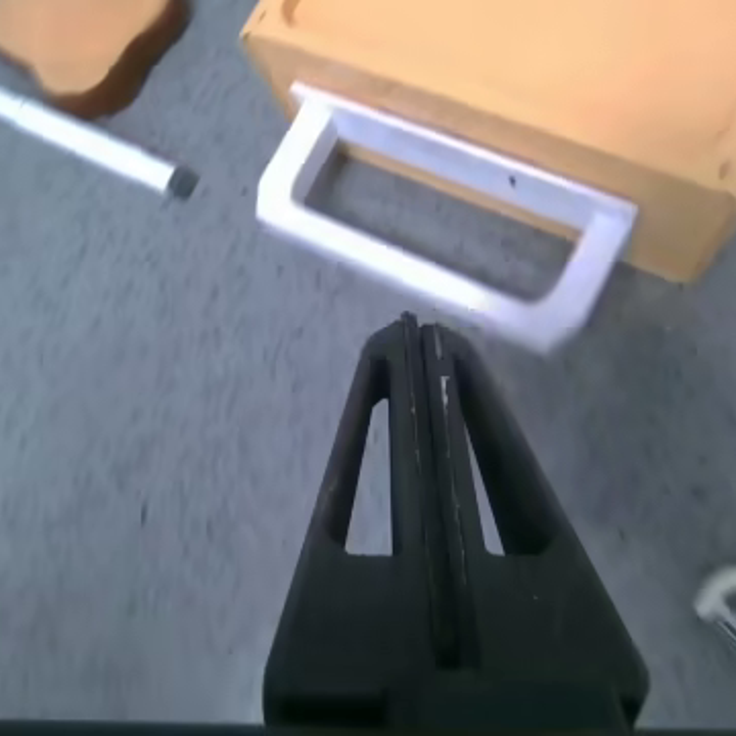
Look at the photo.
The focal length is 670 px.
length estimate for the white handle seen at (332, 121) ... 14.7 centimetres.
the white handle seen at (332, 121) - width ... 5.9 centimetres.
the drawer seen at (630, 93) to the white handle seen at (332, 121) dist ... 12.3 centimetres.
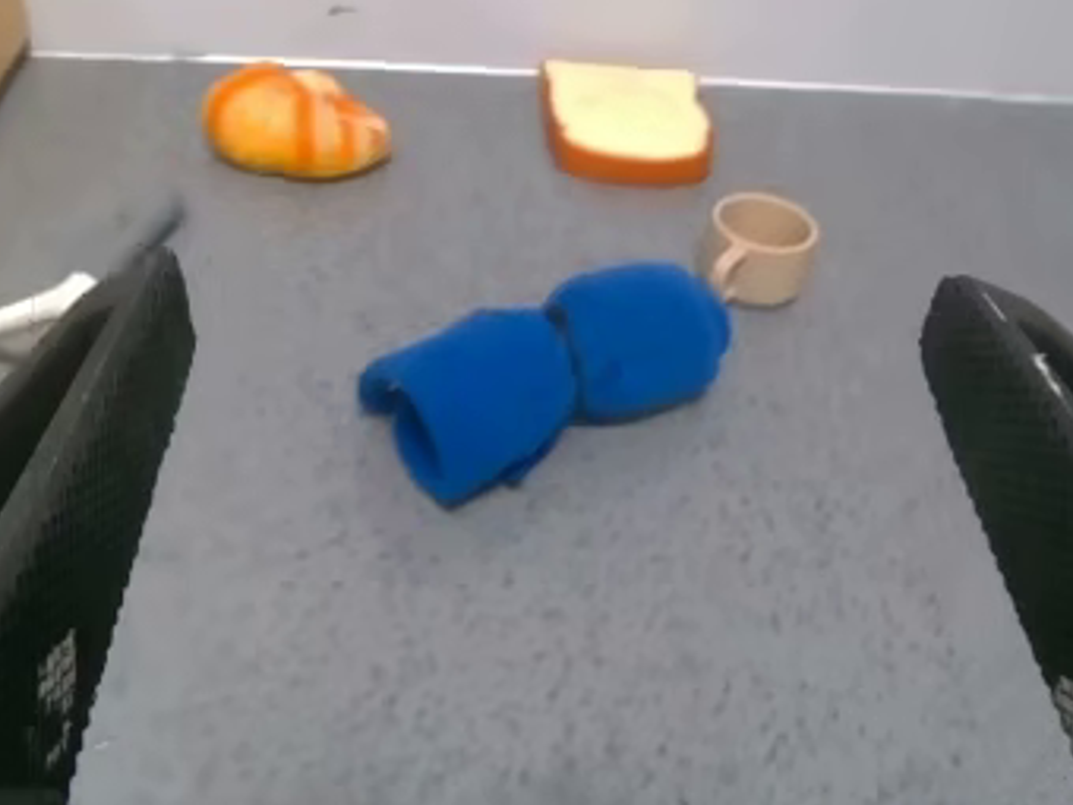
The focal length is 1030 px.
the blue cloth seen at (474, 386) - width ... 7.7 centimetres.
